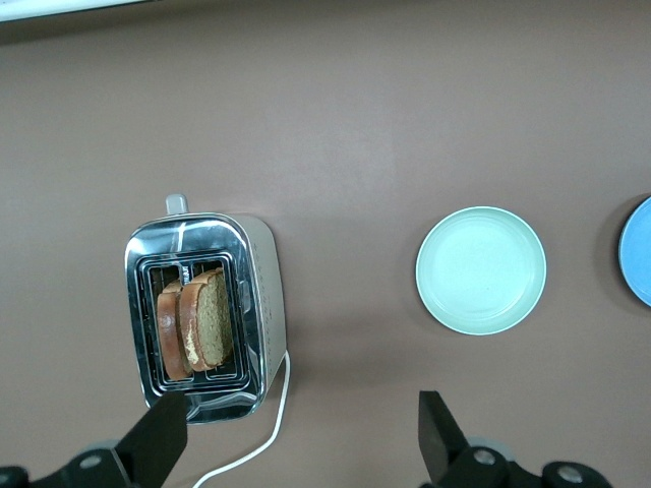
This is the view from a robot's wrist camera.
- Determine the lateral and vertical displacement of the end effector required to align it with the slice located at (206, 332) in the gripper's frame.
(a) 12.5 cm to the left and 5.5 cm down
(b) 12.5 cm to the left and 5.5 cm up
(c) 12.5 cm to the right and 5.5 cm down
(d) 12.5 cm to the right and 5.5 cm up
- (a)
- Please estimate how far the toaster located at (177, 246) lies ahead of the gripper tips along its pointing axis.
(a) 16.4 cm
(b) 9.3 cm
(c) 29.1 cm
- (c)
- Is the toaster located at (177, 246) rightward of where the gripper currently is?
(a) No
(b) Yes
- (a)
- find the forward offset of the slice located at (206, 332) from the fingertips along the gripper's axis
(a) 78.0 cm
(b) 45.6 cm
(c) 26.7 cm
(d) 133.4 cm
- (c)
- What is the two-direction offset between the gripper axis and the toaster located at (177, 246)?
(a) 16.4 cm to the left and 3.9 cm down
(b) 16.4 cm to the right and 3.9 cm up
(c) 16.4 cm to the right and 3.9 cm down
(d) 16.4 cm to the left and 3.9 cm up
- (d)
